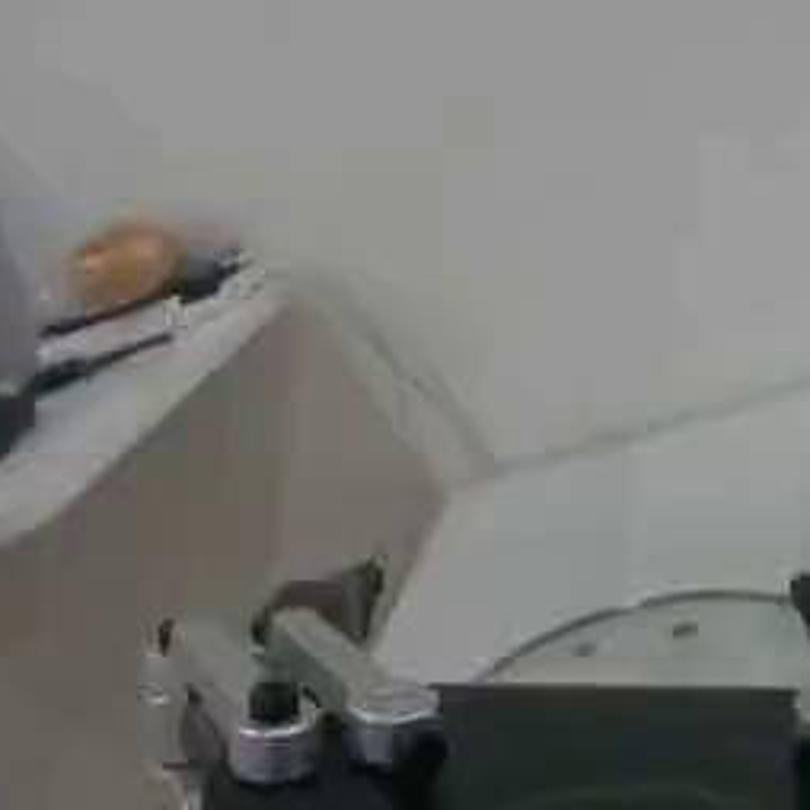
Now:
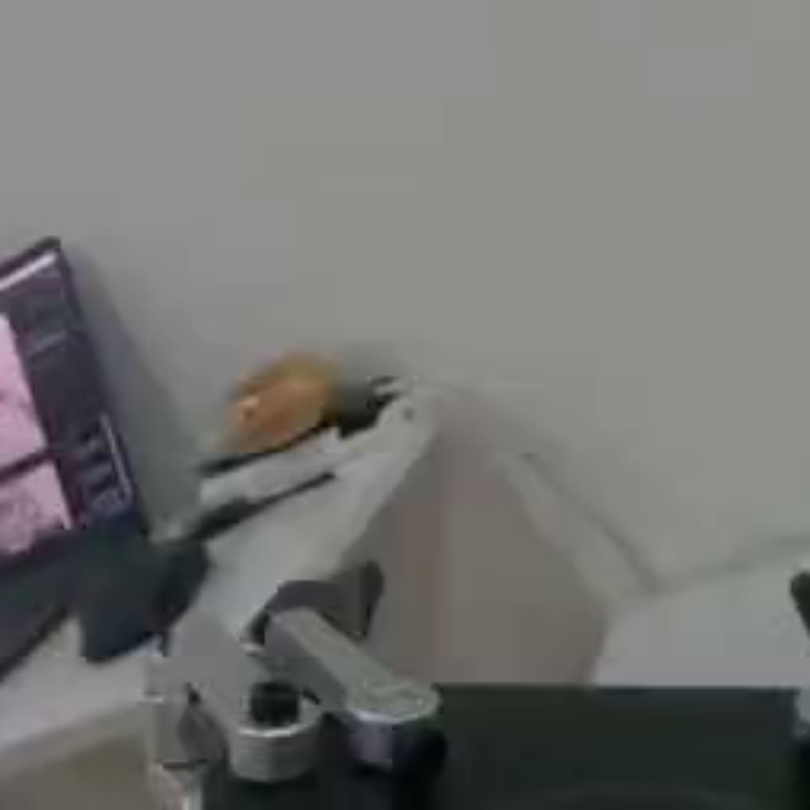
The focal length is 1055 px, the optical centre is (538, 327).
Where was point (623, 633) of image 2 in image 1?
[459, 508]
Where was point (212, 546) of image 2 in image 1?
[42, 404]
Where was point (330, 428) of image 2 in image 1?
[172, 296]
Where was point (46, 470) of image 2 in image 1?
out of view
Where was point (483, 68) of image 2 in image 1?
out of view
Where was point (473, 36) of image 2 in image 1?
out of view
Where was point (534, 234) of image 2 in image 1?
[387, 115]
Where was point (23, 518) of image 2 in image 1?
out of view
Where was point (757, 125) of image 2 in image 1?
[609, 22]
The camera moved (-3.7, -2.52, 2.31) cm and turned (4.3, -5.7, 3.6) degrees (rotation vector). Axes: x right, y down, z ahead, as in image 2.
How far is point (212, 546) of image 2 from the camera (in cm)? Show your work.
Match in image 1: (42, 404)
Lens distortion: small
With the camera's turn undone = (42, 404) rotated by (-4.3, 5.7, -3.6) degrees = (169, 506)
Disparity in x = 169 − 212 = -43 px
Pixels from centre = 169 − 538 = -369 px
Depth = (focal length × move right − pixels from centre × move ahead) / disparity = (1055 × (-3.7) − (-369) × 2.31) / (-43) = (-3903.5 − (-852.39)) / (-43) = -3051.11 / (-43) = 71.0 cm
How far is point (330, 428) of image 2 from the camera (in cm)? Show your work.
Match in image 1: (172, 296)
Lens distortion: small
With the camera's turn undone = (172, 296) rotated by (-4.3, 5.7, -3.6) degrees = (287, 394)
Disparity in x = 287 − 330 = -43 px
Pixels from centre = 287 − 538 = -251 px
Depth = (focal length × move right − pixels from centre × move ahead) / disparity = (1055 × (-3.7) − (-251) × 2.31) / (-43) = (-3903.5 − (-579.81)) / (-43) = -3323.69 / (-43) = 77.3 cm
